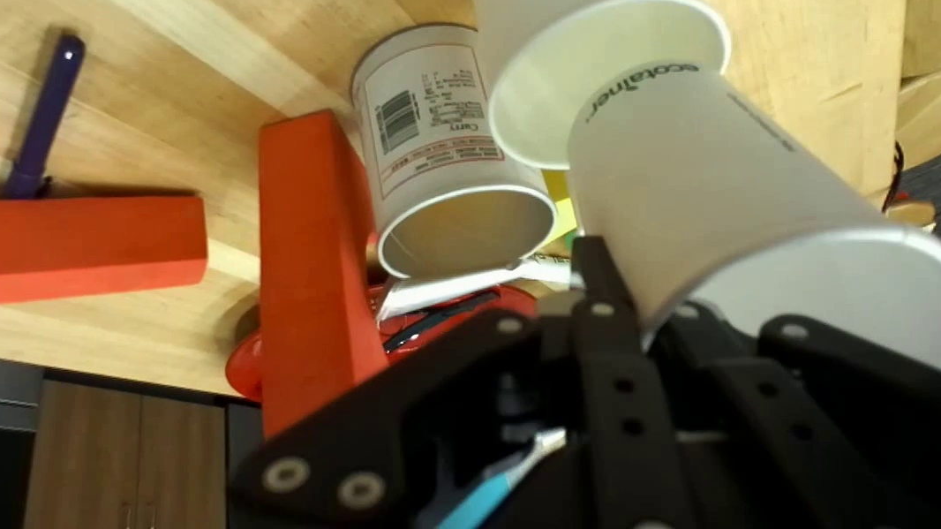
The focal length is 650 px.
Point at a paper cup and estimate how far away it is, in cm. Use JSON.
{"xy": [470, 177], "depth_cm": 23.7}
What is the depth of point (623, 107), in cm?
17.2
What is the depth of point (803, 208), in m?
0.13
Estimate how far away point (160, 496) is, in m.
2.71
